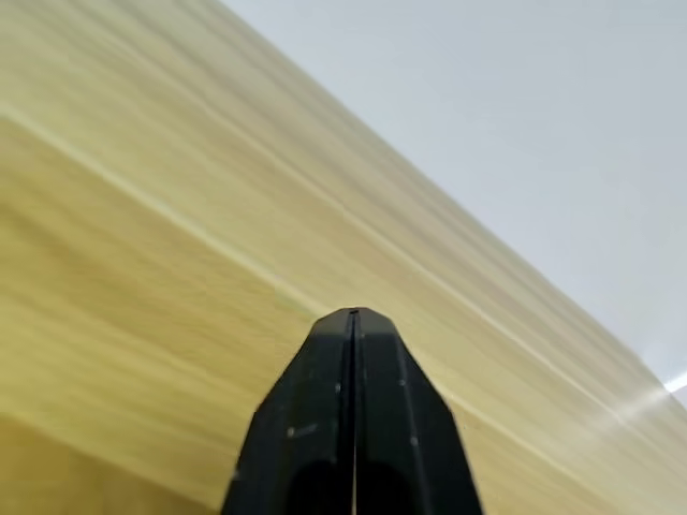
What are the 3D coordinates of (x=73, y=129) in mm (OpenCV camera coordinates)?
(-105, -58, 123)

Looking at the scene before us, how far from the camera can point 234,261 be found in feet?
0.433

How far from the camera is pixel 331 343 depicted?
7.3cm

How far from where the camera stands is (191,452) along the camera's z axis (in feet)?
0.260

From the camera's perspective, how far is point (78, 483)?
62 millimetres

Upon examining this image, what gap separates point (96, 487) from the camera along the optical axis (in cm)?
6.3

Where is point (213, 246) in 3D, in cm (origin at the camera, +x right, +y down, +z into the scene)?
(-5.4, -1.4, 13.0)

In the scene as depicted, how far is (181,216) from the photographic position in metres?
0.131

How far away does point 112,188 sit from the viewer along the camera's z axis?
0.117 m

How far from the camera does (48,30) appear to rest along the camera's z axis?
0.150 m

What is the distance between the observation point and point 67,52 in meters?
0.152

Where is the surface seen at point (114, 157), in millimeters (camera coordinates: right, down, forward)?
(-92, -49, 128)

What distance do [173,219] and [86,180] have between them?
0.094ft
